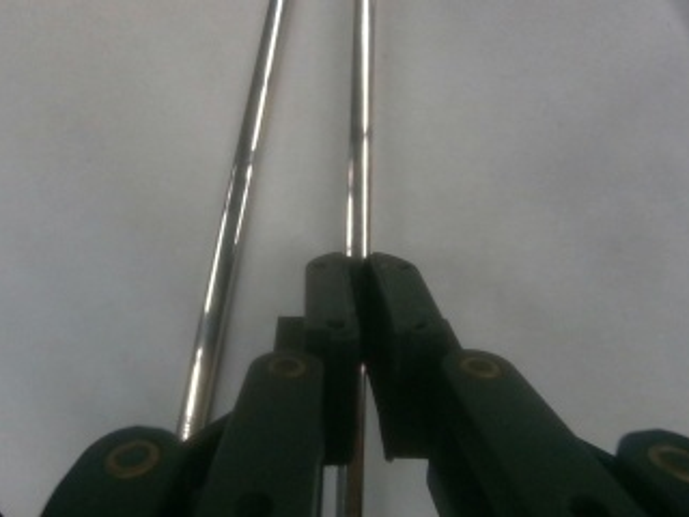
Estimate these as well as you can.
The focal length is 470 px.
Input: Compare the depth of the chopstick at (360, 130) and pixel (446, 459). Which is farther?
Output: That would be the chopstick at (360, 130).
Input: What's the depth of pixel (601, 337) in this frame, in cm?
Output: Approximately 12.6cm.
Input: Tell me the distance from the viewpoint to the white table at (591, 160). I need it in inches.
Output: It's about 4.8in away.
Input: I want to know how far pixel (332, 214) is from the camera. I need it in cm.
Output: The depth is 11.9cm.
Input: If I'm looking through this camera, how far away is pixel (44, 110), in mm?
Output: About 113mm from the camera.
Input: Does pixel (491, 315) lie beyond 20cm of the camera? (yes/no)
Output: No
